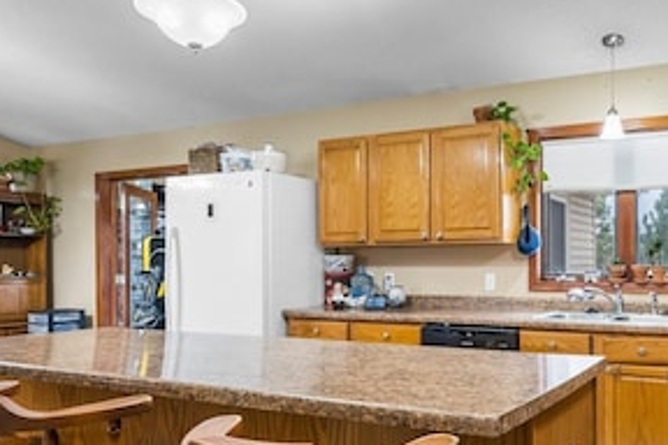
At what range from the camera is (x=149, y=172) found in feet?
20.4

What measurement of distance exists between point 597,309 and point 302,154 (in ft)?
8.75

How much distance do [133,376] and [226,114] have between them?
13.1 ft

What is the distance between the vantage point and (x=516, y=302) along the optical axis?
12.6 feet

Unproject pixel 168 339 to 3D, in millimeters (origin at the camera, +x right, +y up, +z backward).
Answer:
(-599, -464, -2546)

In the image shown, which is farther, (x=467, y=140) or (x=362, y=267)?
(x=362, y=267)

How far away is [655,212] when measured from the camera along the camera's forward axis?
3.41 meters

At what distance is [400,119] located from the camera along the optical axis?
14.9ft

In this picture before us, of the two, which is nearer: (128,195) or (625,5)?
(625,5)

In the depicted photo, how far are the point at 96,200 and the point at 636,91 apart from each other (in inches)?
202

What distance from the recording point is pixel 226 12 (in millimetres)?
2383

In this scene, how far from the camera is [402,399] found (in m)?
1.26

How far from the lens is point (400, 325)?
3.68 meters

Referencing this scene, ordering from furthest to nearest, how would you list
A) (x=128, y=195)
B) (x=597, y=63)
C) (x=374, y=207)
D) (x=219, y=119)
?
(x=128, y=195), (x=219, y=119), (x=374, y=207), (x=597, y=63)

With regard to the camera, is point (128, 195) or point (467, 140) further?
point (128, 195)

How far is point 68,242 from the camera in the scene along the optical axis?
22.6 feet

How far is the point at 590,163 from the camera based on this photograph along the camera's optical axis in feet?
12.1

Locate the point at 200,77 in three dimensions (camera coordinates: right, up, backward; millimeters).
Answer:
(-886, 1036, -4946)

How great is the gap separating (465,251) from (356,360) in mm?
2452

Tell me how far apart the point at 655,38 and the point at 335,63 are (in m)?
2.07

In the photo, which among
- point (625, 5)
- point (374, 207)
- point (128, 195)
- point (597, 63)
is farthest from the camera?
point (128, 195)

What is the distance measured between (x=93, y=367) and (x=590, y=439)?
4.73 ft

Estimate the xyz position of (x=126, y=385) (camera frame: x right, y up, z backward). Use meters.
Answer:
(-0.50, -0.42, -1.69)
